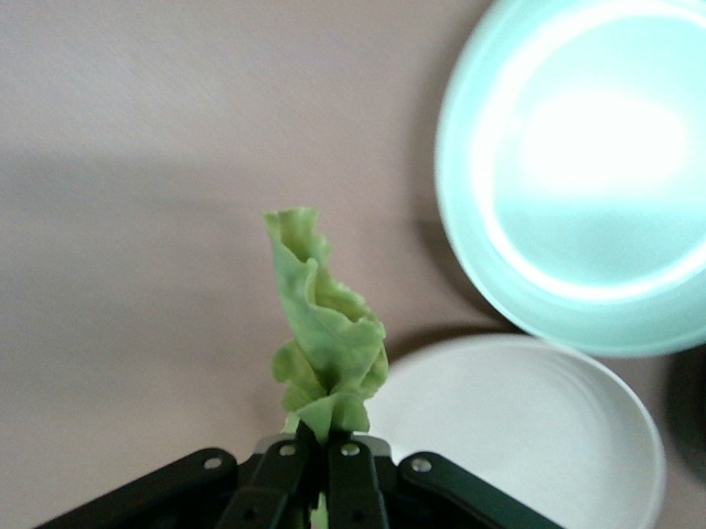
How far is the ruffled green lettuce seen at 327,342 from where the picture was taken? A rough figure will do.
Depth: 13 centimeters.

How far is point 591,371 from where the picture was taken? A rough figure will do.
Depth: 23 centimeters.

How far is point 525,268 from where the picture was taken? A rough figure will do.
Depth: 23 centimeters.

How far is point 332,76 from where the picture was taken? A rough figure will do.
Depth: 21 centimeters.

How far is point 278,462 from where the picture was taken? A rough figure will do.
Depth: 11 centimeters.

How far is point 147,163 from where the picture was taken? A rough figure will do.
Depth: 22 centimeters.

